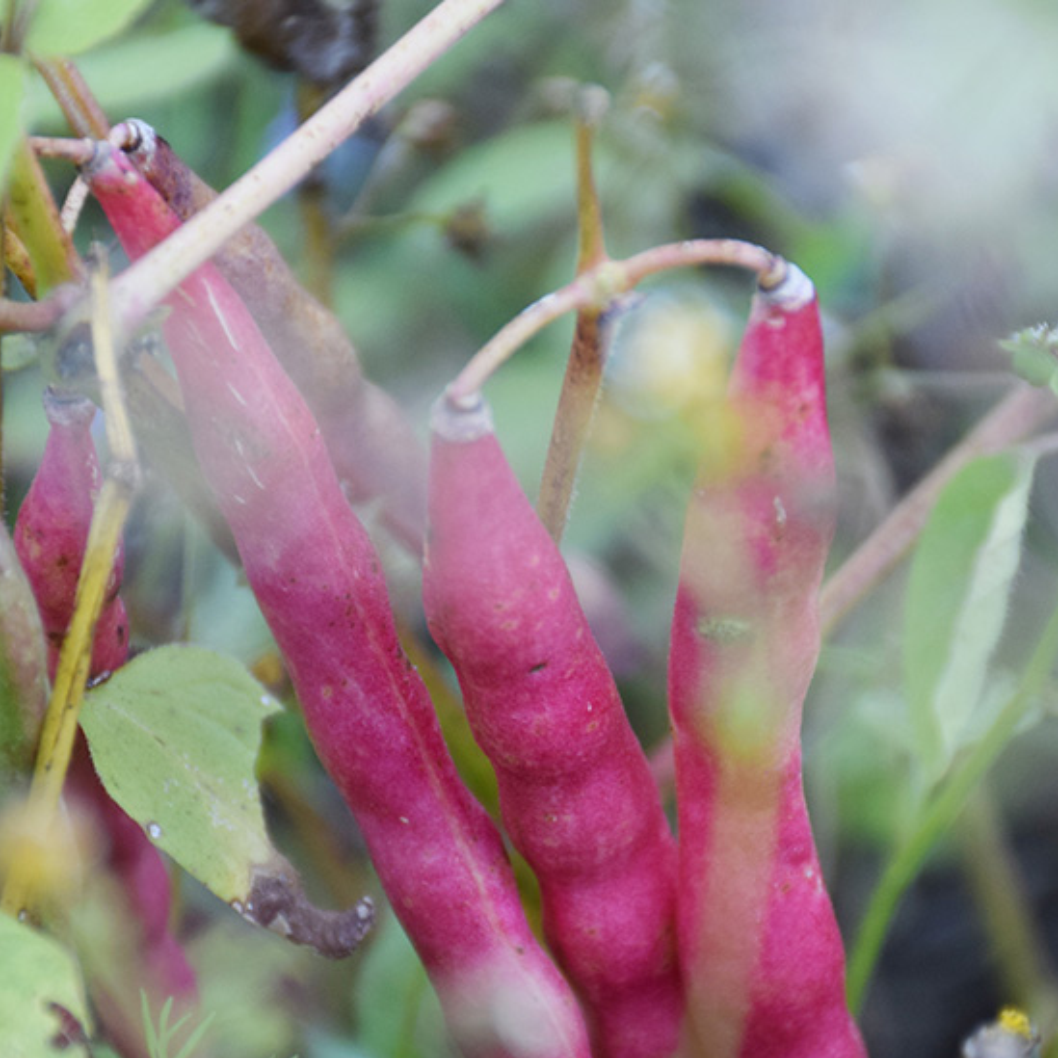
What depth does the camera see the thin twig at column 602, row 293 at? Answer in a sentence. The thin twig at column 602, row 293 sits about 0.243m away.
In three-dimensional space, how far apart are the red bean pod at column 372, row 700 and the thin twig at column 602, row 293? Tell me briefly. Roughly 0.062m.
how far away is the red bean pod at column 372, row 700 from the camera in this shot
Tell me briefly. Maybe 0.273m.
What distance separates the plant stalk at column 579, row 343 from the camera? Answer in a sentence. The depth is 0.266m.
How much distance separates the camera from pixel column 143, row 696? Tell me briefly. Roughly 0.252m.
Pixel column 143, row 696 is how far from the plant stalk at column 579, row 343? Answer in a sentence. They're about 0.066m apart.
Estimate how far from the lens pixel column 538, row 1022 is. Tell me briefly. Depth: 0.283m.
